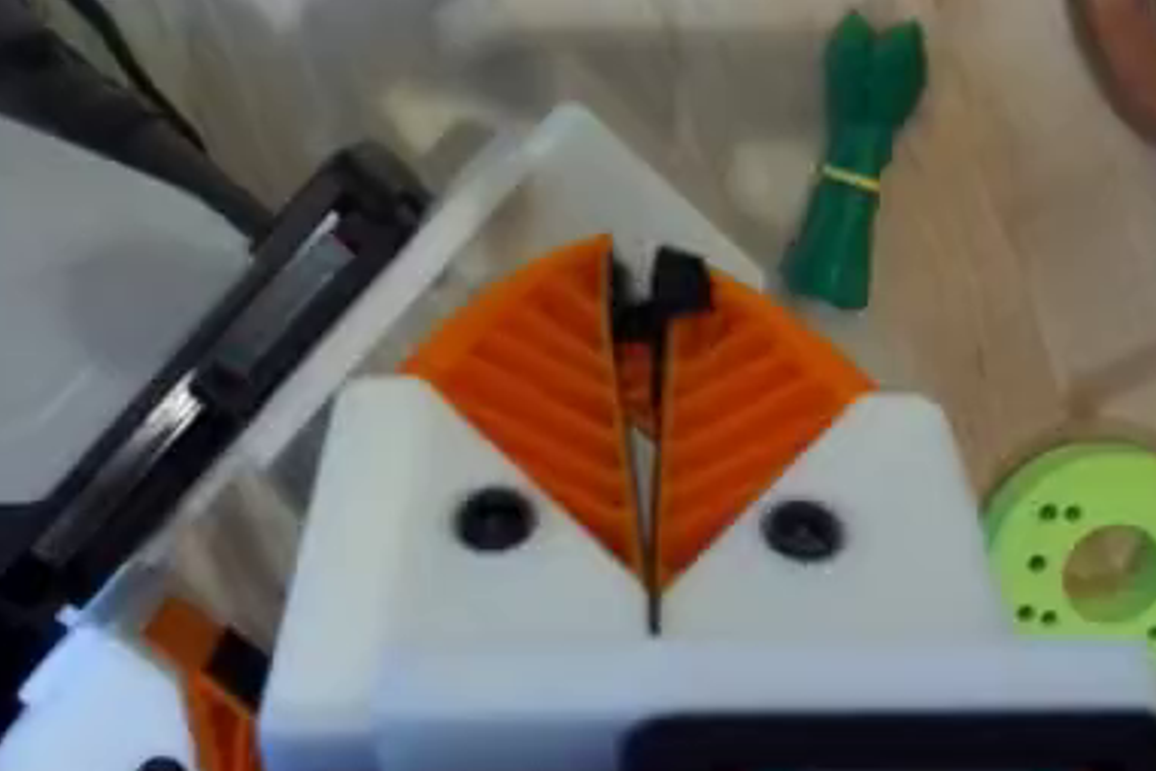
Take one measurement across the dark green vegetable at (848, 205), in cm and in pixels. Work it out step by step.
Physical size: about 9.1 cm
Edges: (829, 303), (883, 29)
Size in pixels = sqrt((883 - 829)^2 + (303 - 29)^2) = 279 px
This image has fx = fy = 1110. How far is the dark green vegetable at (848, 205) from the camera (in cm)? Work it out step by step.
Depth = focal length * physical size / size in pixels = 1110 * 9.1 / 279 = 36.2 cm
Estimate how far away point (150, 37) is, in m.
0.373
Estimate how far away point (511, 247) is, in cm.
20.6
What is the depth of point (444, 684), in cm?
10.5
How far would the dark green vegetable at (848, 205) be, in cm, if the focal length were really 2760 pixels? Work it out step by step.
Depth = focal length * physical size / size in pixels = 2760 * 9.1 / 279 = 90.0 cm
